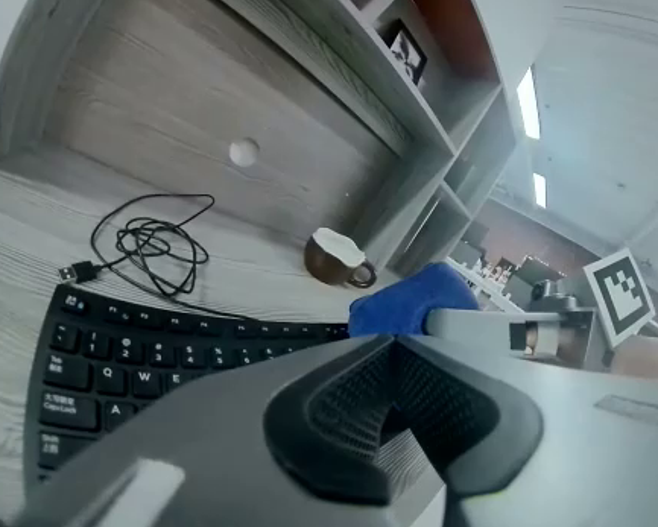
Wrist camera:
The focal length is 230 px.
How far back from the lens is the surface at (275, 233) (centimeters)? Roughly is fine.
roughly 46 centimeters

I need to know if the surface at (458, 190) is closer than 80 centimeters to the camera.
yes

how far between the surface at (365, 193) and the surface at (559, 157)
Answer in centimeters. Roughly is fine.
roughly 367 centimeters

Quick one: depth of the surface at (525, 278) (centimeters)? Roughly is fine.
roughly 197 centimeters

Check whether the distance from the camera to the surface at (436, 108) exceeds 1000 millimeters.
no

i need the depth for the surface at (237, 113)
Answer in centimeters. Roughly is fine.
roughly 32 centimeters

